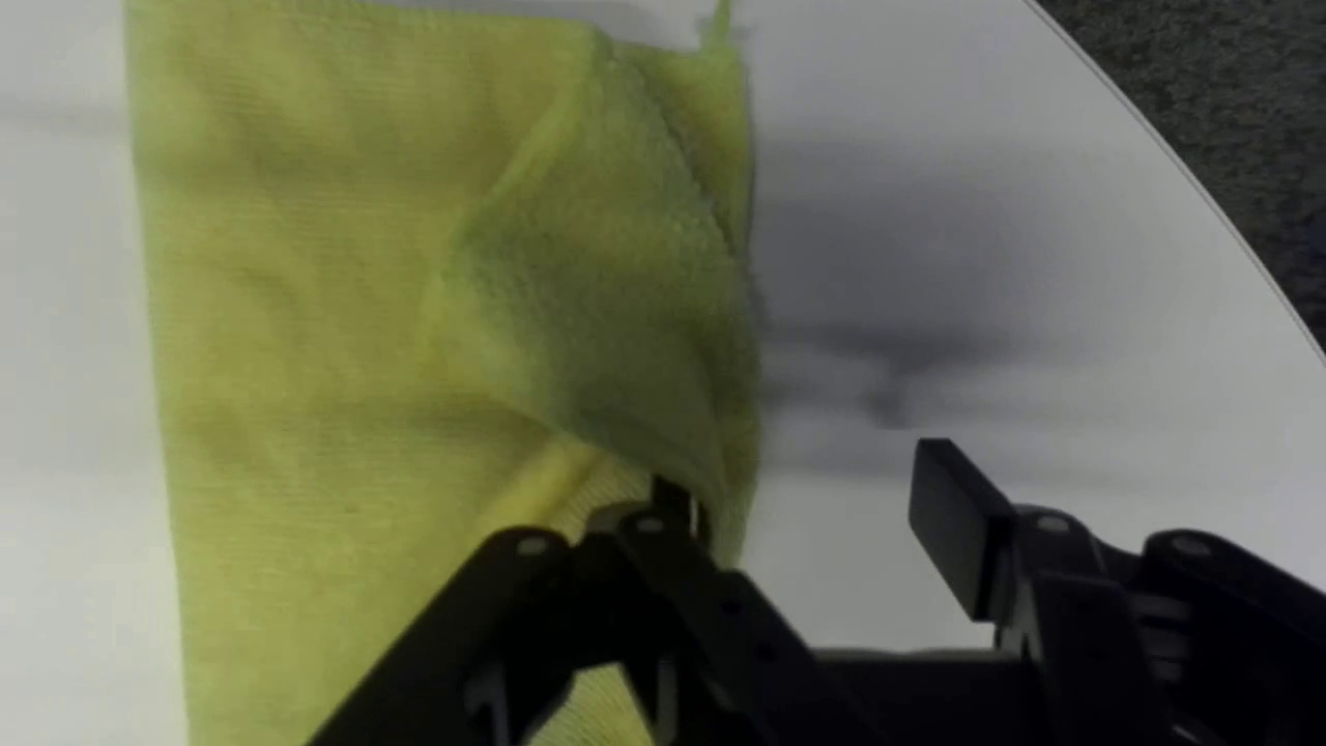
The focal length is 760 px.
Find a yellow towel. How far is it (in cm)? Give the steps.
Position in the image: (443, 184)
Opposite edges: (157, 377), (749, 331)
Size in the image = √((749 - 157)² + (377 - 331)²) = 594 px
Actual size ≈ 13.1 cm
Distance from the camera = focal length × actual size / size in the image = 760 × 13.1 / 594 = 16.8 cm
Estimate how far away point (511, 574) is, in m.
0.11
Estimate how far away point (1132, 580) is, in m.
0.12
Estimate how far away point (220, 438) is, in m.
0.17
